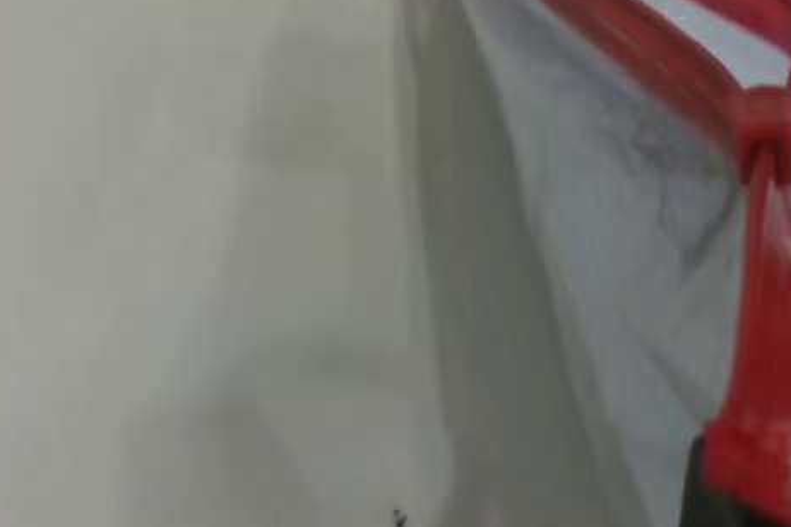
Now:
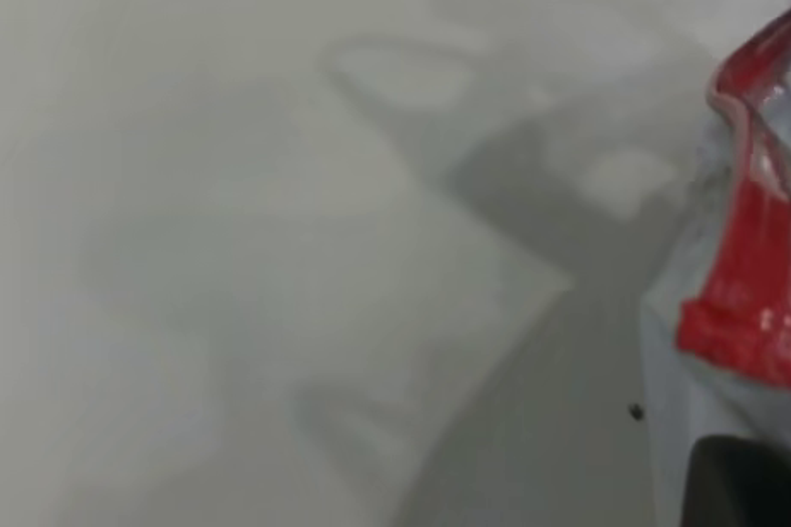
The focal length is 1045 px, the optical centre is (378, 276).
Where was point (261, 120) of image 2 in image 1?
out of view
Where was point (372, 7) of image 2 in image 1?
out of view
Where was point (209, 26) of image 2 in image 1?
out of view
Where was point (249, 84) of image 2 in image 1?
out of view
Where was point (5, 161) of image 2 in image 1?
out of view
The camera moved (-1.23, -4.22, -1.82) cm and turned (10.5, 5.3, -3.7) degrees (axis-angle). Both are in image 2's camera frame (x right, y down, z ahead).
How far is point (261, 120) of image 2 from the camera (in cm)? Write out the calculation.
Same point in image 1: out of view, so can't triangulate
Depth by eye ≈ 34.2 cm
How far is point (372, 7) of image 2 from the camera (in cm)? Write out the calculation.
Same point in image 1: out of view, so can't triangulate
Depth by eye ≈ 38.1 cm
